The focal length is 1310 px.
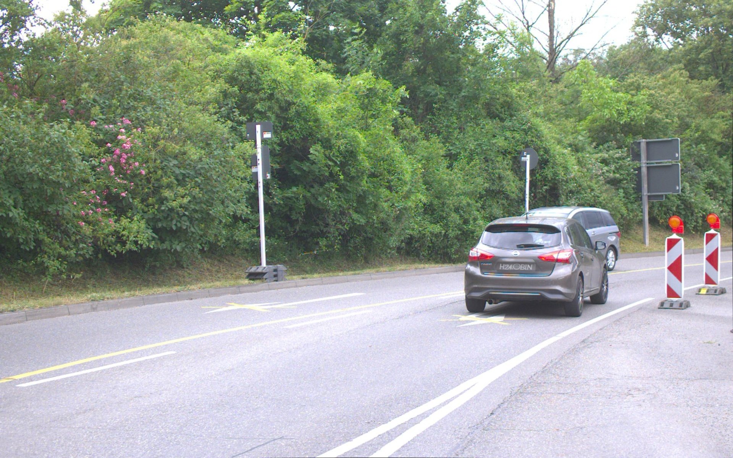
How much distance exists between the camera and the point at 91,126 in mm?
22071

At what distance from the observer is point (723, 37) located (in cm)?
5472

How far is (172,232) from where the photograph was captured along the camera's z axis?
23944 mm

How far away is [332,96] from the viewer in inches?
1159

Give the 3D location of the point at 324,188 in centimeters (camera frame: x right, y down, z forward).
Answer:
(-88, -78, 2906)

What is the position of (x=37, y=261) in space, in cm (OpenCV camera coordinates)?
(-568, 64, 2279)

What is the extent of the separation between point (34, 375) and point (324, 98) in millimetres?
17289

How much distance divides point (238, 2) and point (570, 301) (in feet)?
80.4

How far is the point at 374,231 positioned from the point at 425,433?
20815 millimetres

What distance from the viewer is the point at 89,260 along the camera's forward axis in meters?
22.1

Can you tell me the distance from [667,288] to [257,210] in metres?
8.87

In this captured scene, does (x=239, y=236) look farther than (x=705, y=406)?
Yes

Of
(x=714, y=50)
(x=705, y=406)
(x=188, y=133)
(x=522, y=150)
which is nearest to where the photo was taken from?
(x=705, y=406)

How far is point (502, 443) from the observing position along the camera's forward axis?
912 cm

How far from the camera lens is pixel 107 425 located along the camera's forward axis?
31.7 feet

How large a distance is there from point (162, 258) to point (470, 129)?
15.2m

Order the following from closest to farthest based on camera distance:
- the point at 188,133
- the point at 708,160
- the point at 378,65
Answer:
the point at 188,133 → the point at 378,65 → the point at 708,160

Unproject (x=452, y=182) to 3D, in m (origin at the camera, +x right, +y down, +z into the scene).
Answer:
(2.26, -1.07, 33.53)

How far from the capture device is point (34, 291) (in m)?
21.4

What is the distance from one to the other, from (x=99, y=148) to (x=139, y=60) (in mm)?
3567

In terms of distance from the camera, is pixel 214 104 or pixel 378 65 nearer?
pixel 214 104

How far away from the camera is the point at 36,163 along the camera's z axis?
787 inches

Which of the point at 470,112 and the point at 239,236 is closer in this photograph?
the point at 239,236
